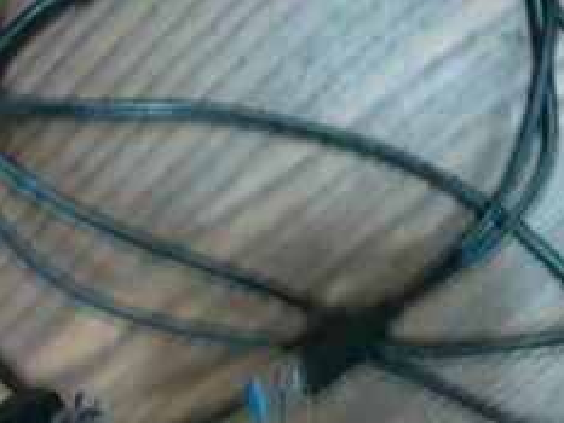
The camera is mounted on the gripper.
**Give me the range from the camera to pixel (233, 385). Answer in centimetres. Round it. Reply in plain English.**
Maybe 25 centimeters.

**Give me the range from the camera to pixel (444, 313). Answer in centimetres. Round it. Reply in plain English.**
Maybe 24 centimeters.

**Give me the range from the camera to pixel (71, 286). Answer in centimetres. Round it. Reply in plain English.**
Maybe 25 centimeters.

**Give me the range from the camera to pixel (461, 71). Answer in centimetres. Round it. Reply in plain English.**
Maybe 23 centimeters.

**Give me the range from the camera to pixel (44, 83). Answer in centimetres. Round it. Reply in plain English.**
Maybe 25 centimeters.

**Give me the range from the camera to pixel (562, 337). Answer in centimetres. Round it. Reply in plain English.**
Maybe 23 centimeters.

